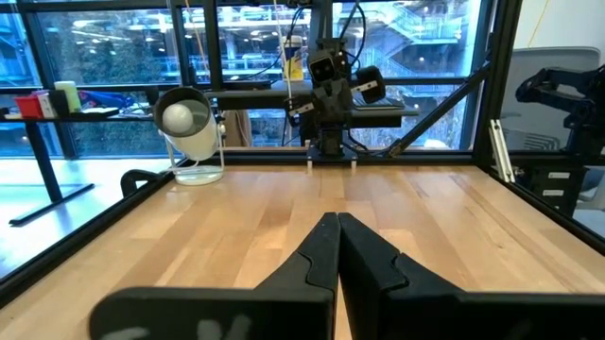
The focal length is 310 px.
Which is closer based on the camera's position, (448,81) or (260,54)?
(448,81)

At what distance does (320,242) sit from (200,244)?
398mm

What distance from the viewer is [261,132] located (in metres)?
2.987

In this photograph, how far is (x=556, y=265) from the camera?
0.375 metres

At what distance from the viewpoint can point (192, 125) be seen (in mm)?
611

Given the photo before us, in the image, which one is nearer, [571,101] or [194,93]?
[194,93]

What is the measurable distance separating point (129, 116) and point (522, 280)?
2.168 meters

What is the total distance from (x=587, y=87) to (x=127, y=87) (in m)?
3.434

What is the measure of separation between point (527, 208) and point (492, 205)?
0.184 ft

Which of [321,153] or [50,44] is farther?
[50,44]

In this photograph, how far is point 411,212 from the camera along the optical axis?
51.4 cm

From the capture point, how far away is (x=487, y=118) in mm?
695

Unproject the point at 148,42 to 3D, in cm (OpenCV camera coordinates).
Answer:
(-152.4, -128.2, 295.7)

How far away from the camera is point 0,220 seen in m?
2.434

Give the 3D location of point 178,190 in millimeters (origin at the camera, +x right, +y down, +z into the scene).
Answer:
(-260, 35, 624)

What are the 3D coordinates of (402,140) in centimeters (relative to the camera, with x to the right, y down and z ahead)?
(23.5, -8.0, 74.0)

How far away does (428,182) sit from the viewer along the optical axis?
0.641m

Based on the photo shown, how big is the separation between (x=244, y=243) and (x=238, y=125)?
244.1cm

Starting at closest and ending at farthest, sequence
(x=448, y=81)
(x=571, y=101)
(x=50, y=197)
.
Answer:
(x=571, y=101) < (x=448, y=81) < (x=50, y=197)

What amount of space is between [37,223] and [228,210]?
2.742m

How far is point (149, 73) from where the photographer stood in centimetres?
304.4

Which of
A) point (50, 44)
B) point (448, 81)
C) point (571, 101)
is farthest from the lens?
point (50, 44)

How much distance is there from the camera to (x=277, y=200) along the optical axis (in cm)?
57.2
